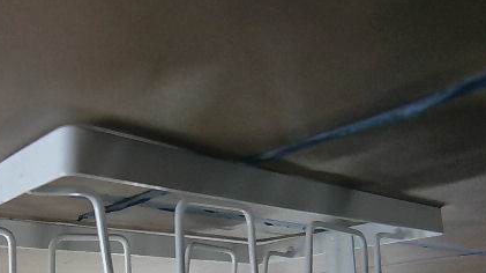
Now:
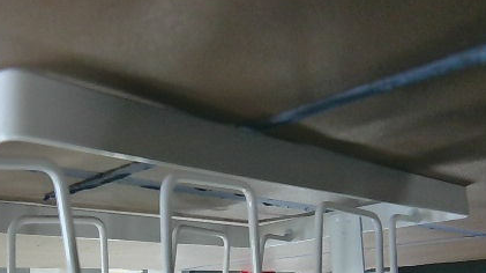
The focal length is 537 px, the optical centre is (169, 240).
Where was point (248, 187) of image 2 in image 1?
[248, 209]
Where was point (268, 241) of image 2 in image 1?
[271, 257]
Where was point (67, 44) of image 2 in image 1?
[110, 110]
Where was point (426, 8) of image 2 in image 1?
[357, 85]
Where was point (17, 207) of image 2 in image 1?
[55, 227]
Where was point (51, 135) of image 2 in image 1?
[97, 172]
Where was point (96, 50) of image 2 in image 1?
[130, 113]
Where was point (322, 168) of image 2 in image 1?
[307, 193]
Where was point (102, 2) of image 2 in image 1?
[136, 86]
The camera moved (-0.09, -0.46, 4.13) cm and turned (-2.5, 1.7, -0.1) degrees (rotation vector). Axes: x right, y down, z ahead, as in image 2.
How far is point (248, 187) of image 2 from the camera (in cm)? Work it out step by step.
In image 1: (248, 209)
Lens distortion: small
Without the rotation = (248, 209) rotated by (2.5, -1.7, 0.1) degrees = (232, 186)
Parallax in x = 232 − 248 = -16 px
Pixels from centre = 232 − 169 = 63 px
Depth = (focal length × move right − pixels from centre × move ahead) / parallax = (537 × (-0.09) − 63 × 4.13) / (-16) = (-48.33 − 260.19) / (-16) = -308.52 / (-16) = 19.3 cm
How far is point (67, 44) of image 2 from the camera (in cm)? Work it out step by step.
In image 1: (110, 110)
Lens distortion: small
Without the rotation = (110, 110) rotated by (2.5, -1.7, 0.1) degrees = (93, 84)
Parallax in y = 84 − 44 = 40 px
Pixels from centre = 84 − 240 = -156 px
Depth = (focal length × move down − pixels from centre × move ahead) / parallax = (537 × (-0.46) − (-156) × 4.13) / 40 = (-247.02 − (-644.28)) / 40 = 397.26 / 40 = 9.9 cm
